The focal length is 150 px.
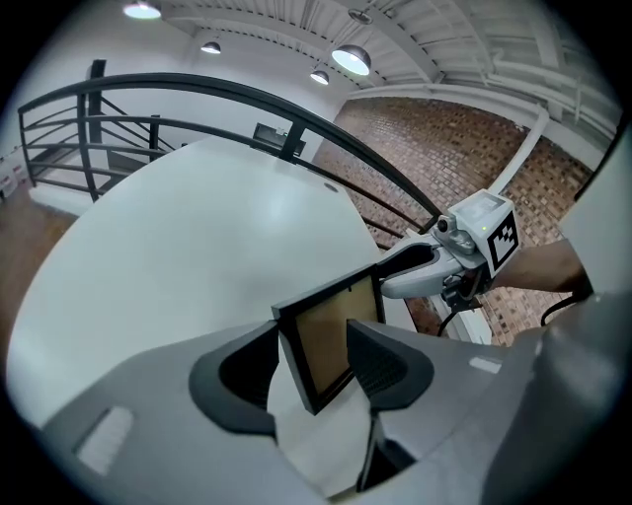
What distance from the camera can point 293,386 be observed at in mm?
116

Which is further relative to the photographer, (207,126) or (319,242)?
(207,126)

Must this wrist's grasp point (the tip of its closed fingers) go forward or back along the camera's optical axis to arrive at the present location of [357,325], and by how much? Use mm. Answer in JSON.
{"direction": "back", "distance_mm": 27}

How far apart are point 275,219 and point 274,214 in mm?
15

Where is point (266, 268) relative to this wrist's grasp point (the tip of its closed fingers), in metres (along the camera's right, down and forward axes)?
(-0.075, -0.026, 0.087)

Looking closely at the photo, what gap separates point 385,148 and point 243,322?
9.956ft

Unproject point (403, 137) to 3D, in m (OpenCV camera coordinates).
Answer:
(1.398, -1.774, 1.835)

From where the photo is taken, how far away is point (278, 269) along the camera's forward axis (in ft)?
0.676

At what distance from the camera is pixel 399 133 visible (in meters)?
1.912

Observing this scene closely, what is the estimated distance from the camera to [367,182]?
8.059 ft

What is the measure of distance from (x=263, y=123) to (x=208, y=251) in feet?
20.034

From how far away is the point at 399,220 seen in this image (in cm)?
178.0

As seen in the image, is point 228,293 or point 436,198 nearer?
point 228,293

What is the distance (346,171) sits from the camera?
317.9 centimetres

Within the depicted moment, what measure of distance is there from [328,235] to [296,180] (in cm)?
24.9

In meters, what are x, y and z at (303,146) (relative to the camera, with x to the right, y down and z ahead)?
(-0.418, -3.719, 4.770)

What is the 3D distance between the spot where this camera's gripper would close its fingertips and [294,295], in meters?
0.089

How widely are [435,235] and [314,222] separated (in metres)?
0.238

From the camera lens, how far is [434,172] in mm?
1394

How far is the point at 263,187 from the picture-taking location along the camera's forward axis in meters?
0.332

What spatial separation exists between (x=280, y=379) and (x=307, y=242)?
0.214 metres

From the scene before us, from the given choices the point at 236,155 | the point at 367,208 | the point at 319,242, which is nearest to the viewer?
the point at 319,242

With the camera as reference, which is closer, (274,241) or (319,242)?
(274,241)

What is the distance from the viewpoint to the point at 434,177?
4.534ft

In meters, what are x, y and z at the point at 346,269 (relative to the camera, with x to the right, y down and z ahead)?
(0.058, 0.040, 0.277)

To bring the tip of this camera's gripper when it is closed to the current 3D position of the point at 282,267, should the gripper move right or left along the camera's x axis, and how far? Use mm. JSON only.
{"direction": "left", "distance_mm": 55}

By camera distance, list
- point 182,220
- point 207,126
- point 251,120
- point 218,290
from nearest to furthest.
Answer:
1. point 218,290
2. point 182,220
3. point 207,126
4. point 251,120
